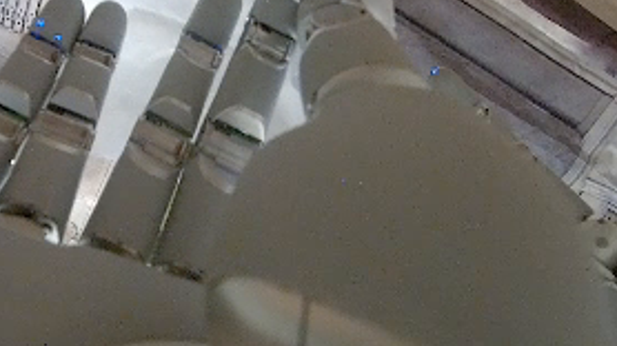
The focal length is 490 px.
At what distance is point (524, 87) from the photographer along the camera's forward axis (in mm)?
717

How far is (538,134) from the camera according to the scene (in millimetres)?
745

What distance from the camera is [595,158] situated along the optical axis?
78.7cm

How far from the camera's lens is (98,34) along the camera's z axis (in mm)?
135

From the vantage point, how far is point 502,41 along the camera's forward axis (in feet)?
2.243

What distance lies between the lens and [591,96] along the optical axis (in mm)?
750

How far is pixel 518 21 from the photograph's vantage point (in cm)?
68.0

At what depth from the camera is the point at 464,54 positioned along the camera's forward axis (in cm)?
67.1

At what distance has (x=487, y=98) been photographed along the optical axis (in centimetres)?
70.1
